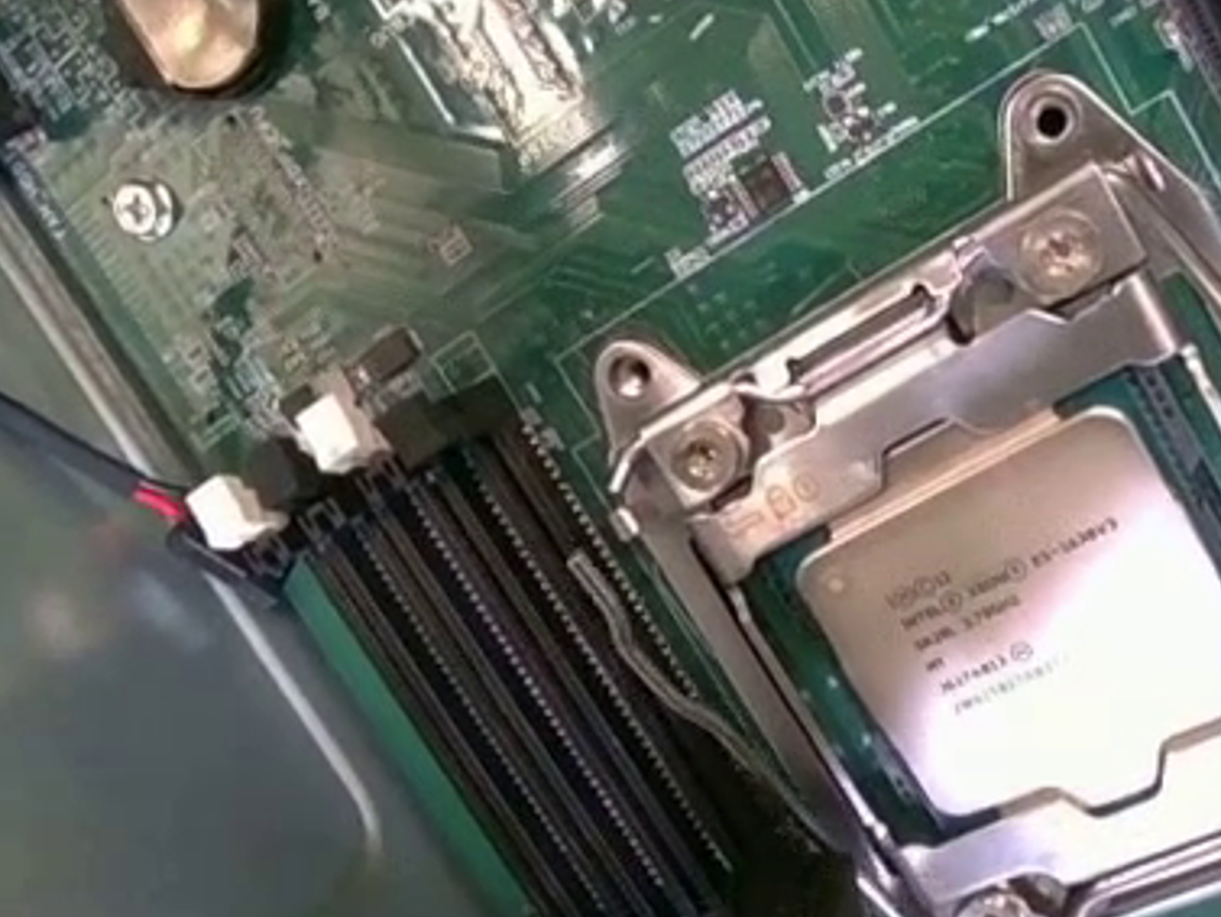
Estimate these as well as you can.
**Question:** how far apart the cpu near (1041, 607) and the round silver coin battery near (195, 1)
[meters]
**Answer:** I'd say 0.125 meters.

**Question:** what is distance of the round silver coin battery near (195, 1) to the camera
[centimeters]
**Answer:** It's roughly 15.4 centimeters from the lens.

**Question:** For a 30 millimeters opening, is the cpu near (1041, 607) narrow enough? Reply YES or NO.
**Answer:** NO

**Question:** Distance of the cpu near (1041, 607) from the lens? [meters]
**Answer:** It's 0.147 meters away.

